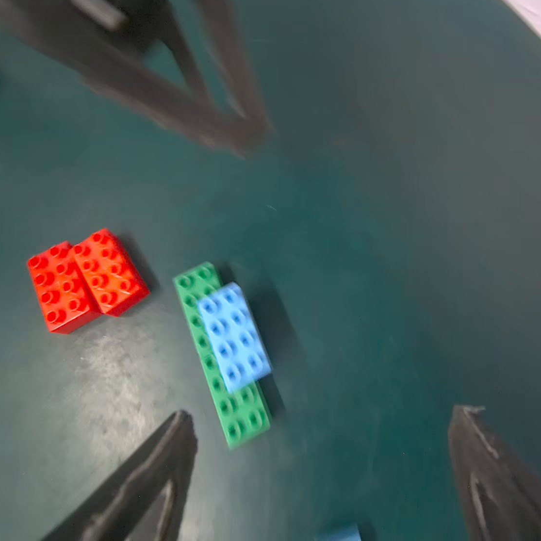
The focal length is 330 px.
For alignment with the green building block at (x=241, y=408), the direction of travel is left.
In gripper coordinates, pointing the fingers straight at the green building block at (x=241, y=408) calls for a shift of 5 cm to the left and 13 cm down.
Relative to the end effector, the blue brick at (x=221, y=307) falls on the left.
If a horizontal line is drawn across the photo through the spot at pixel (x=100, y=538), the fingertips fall above it.
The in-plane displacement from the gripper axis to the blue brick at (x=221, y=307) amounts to 7 cm to the left and 6 cm down.
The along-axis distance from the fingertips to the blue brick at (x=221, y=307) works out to 15 cm.
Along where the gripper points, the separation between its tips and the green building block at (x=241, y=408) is 11 cm.
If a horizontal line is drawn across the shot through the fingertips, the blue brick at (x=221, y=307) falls above it.
